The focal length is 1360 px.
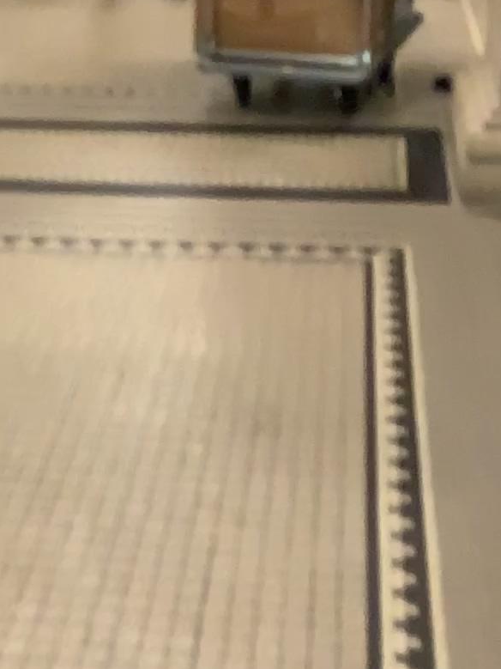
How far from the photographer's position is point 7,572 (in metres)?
2.34

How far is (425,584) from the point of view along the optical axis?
7.69 feet

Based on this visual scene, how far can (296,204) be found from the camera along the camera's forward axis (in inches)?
156

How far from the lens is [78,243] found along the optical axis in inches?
144

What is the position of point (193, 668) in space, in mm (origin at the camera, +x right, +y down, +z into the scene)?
(-89, 518, 2139)

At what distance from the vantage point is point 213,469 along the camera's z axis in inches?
104

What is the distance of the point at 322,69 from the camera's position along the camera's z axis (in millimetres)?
4485

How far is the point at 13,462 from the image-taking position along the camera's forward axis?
266 cm

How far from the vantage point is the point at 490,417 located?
2.84 meters

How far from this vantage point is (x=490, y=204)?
3.92m
